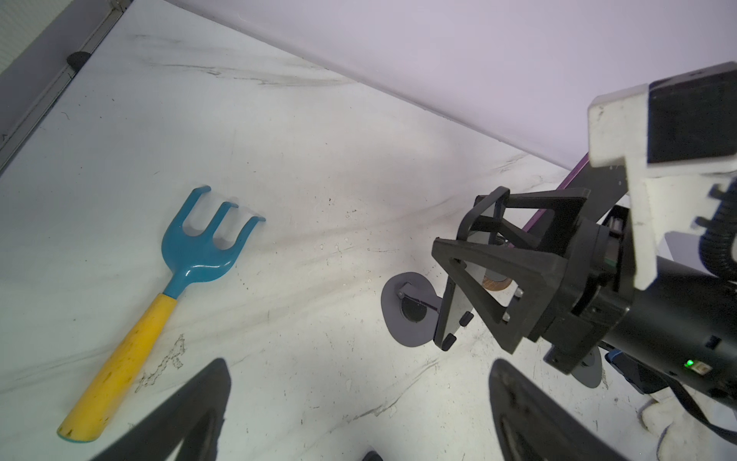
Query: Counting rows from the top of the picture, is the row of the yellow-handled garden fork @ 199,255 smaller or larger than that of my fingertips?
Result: smaller
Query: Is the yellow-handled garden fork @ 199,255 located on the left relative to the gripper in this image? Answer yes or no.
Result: yes
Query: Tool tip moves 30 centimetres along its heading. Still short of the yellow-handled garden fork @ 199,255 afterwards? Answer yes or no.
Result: no
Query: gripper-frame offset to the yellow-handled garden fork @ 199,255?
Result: 15.5 centimetres left, then 4.6 centimetres down, then 14.6 centimetres forward
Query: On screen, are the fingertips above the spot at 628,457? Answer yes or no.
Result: yes
